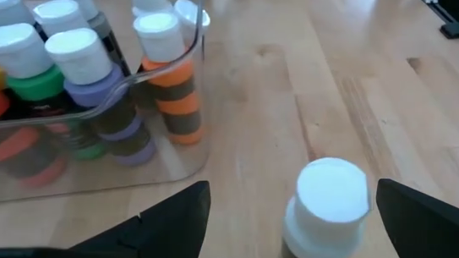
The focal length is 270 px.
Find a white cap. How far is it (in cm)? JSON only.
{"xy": [75, 49], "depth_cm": 14.9}
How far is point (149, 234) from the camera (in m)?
0.064
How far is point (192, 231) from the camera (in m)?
0.088
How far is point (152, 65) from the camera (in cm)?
17.2
